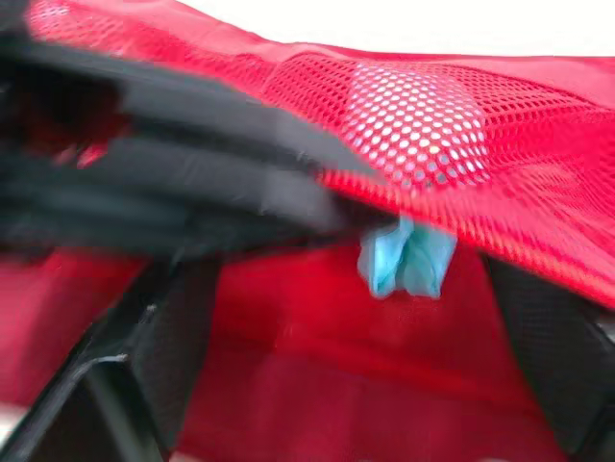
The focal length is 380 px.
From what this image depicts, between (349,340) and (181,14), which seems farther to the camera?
(181,14)

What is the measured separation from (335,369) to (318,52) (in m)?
0.092

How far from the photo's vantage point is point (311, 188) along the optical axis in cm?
6.1

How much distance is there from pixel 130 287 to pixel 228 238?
0.83 inches

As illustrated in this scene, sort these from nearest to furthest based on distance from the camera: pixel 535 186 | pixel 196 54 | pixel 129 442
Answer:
pixel 129 442 → pixel 535 186 → pixel 196 54

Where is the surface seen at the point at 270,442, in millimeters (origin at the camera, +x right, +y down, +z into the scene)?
(-9, 46, 81)

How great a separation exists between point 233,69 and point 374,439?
11.5cm

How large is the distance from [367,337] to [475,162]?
49 mm

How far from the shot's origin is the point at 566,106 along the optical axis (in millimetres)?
102

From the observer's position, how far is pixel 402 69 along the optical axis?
102mm

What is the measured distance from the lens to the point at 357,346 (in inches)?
3.72

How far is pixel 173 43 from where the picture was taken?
0.132 metres

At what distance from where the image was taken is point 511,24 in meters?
0.179

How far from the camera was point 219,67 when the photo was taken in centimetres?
12.4

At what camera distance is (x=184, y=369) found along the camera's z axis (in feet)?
0.226

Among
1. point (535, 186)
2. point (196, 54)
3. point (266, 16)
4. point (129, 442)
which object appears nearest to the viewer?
point (129, 442)

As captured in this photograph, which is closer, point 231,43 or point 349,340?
point 349,340

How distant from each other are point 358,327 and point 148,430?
0.053 meters

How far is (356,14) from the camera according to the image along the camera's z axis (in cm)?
18.5

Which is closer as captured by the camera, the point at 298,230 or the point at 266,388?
the point at 298,230

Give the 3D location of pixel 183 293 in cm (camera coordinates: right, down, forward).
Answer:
(-2.3, 1.1, 6.7)

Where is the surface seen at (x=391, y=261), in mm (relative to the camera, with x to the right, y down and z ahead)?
(18, 7, 85)

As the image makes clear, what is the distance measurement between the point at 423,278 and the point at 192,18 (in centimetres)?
13.8
